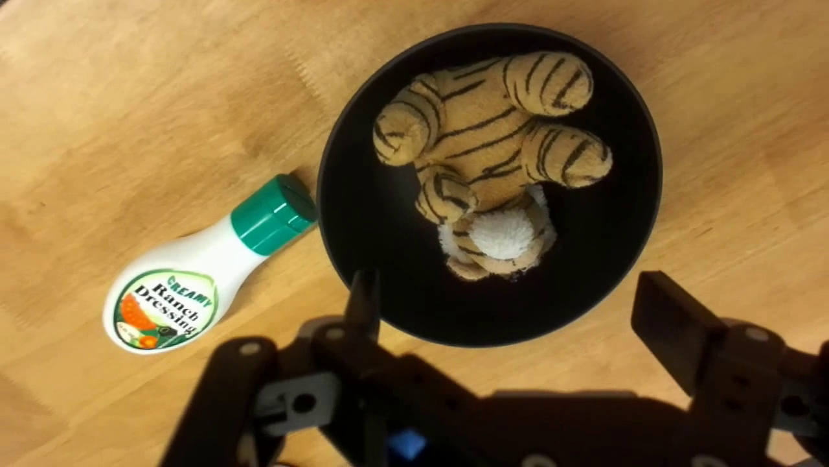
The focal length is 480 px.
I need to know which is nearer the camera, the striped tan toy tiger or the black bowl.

striped tan toy tiger

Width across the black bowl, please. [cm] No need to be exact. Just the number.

16

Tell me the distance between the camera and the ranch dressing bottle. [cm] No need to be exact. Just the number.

28

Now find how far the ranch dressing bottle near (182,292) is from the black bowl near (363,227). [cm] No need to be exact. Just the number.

11

